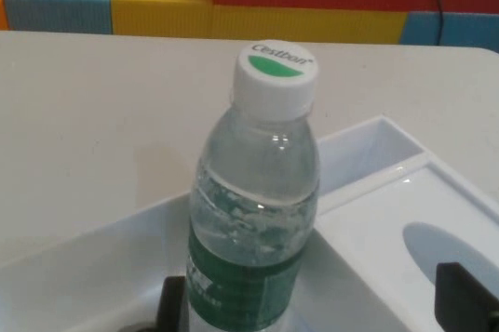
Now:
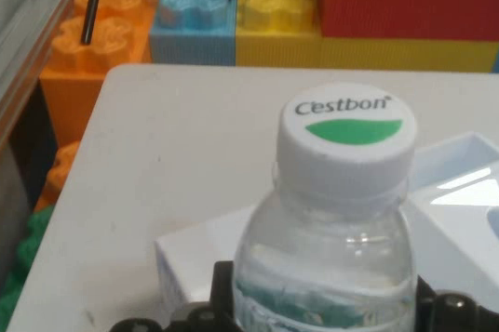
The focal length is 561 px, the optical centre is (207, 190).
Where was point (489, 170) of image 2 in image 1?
[402, 170]
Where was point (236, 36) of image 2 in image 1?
[112, 1]
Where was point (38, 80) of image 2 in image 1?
out of view
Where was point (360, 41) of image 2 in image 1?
[256, 9]
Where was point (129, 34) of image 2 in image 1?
out of view
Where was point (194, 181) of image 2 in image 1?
[24, 188]
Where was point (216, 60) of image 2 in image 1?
[90, 30]
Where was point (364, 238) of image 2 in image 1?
moved
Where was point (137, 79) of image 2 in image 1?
out of view
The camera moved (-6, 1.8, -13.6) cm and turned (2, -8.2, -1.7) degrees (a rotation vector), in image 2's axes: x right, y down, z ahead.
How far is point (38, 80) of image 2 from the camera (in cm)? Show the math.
Same point in image 1: out of view, so can't triangulate
Depth by eye ≈ 90.1 cm
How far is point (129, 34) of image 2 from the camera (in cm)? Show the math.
Same point in image 1: out of view, so can't triangulate
Depth by eye ≈ 91.6 cm
